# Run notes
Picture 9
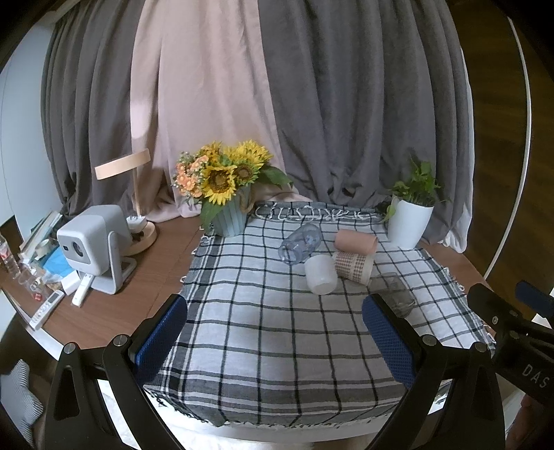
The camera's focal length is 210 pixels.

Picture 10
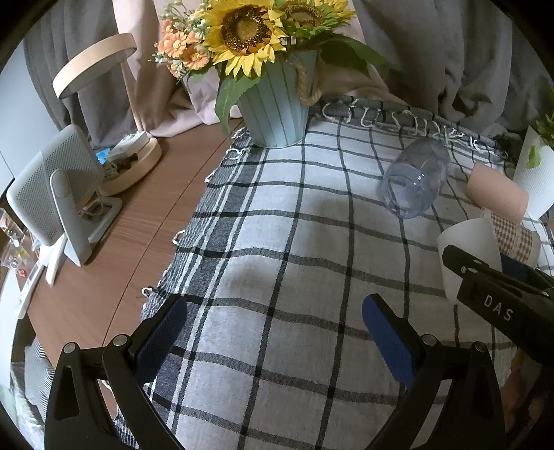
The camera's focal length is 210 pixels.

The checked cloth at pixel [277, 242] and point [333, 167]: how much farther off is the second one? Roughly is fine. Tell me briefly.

Around 68 millimetres deeper.

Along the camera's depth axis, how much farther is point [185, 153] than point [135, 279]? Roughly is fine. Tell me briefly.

The gap is 166 millimetres.

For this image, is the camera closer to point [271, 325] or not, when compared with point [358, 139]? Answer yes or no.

yes

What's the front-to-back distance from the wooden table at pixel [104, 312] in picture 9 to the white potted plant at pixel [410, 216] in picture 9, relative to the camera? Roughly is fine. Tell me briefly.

Around 165 millimetres deeper.

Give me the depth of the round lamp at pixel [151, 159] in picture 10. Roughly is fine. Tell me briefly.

Its depth is about 351 millimetres.

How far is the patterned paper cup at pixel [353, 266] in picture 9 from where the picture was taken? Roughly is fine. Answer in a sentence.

The camera is 436 millimetres from the patterned paper cup at pixel [353, 266] in picture 9.

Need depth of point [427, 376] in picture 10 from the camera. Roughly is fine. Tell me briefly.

Maybe 43 millimetres.

